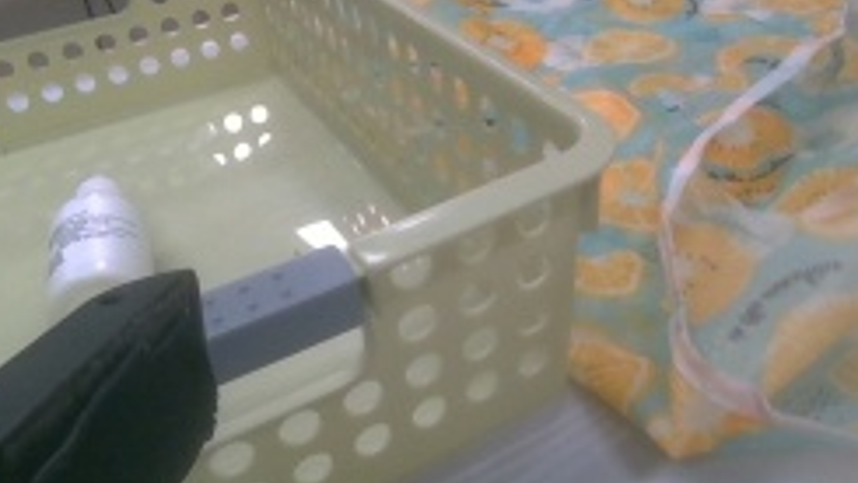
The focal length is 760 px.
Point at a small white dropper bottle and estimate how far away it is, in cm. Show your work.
Position in the image: (99, 239)
Edge pixels: (51, 258), (139, 216)
Apparent span = sqrt((139 - 51)^2 + (258 - 216)^2) = 98 px
True span ≈ 3.0 cm
Depth = focal length * true span / apparent span = 760 * 3.0 / 98 = 23.3 cm
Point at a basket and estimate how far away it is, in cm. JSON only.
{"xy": [295, 120], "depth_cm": 34.8}
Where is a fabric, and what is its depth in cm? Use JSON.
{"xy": [821, 71], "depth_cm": 30.3}
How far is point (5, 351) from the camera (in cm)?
24.0
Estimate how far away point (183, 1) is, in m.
0.36
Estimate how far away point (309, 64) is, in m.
0.33
